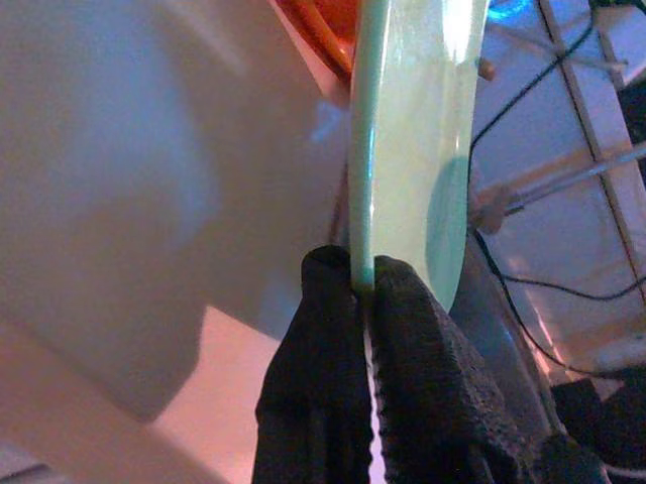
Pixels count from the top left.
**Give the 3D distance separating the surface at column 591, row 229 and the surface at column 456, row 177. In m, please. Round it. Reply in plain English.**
distance from the surface at column 591, row 229 to the surface at column 456, row 177 is roughly 0.50 m

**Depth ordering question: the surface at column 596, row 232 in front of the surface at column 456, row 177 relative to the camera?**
no

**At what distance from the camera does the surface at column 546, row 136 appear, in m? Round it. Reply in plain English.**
The camera depth at the surface at column 546, row 136 is 0.54 m.

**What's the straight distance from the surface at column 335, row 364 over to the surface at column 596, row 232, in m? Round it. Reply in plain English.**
Measured in 3D, the distance from the surface at column 335, row 364 to the surface at column 596, row 232 is 0.69 m.

